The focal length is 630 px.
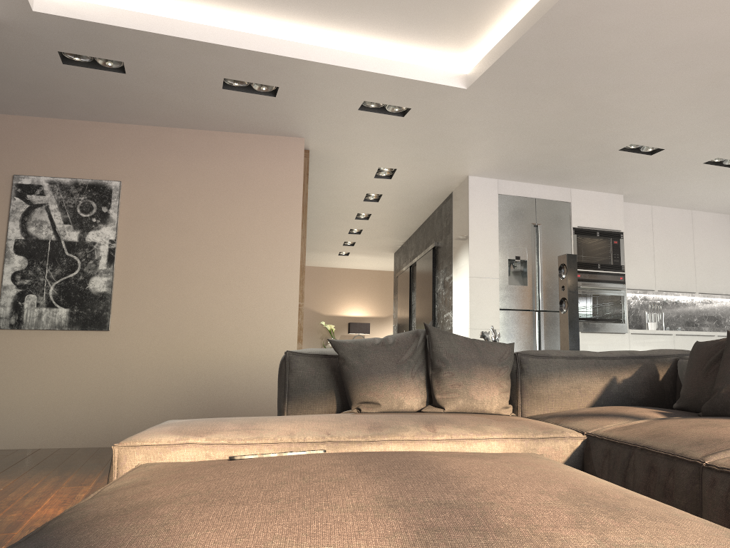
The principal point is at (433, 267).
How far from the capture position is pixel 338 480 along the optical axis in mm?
1005

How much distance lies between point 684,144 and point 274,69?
3468 millimetres

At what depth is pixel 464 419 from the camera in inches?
92.5

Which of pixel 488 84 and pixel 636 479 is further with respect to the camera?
pixel 488 84

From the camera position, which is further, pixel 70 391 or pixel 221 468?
pixel 70 391

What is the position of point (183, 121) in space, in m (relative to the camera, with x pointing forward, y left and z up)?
(4.95, 1.98, 1.15)

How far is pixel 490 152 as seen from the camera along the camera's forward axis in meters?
5.63

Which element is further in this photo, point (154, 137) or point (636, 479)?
point (154, 137)

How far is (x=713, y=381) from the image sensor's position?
99.0 inches

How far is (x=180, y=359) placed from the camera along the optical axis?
484 cm

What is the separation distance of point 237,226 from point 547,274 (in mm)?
3145

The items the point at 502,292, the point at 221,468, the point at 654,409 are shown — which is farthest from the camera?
the point at 502,292

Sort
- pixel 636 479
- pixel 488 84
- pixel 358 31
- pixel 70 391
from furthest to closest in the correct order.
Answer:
pixel 70 391, pixel 488 84, pixel 358 31, pixel 636 479

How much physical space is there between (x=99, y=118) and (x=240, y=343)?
2.07 m

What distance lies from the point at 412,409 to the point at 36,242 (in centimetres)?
367

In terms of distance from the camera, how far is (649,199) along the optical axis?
721cm

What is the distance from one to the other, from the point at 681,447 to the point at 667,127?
383 centimetres

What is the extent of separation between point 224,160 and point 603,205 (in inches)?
157

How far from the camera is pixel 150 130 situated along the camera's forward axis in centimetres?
504

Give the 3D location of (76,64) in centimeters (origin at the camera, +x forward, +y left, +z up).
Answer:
(403, 230, 131)

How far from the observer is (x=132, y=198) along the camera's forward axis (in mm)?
4935

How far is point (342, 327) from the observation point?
40.7 ft

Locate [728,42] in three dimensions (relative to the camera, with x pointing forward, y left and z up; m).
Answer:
(3.69, -1.73, 1.32)
